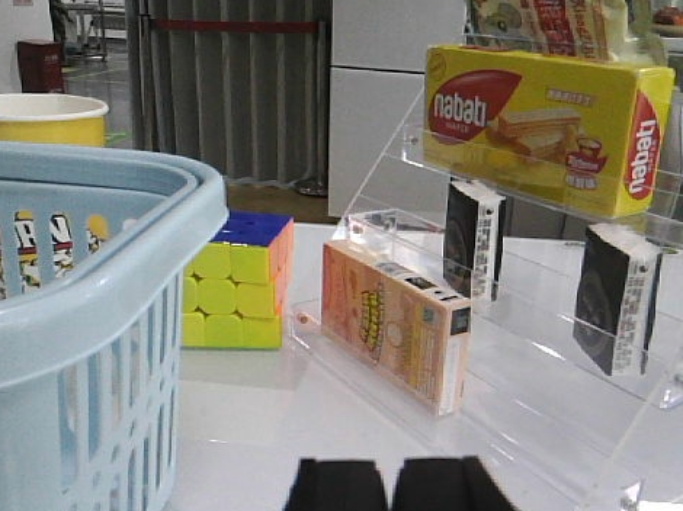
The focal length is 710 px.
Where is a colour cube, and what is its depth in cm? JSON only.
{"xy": [237, 278], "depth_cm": 55.1}
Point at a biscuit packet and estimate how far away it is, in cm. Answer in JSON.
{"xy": [602, 23], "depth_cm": 47.5}
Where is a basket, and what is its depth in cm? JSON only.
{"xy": [50, 343], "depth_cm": 19.2}
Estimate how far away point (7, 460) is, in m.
0.213
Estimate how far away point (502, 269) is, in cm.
52.3
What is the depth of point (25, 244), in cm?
37.9
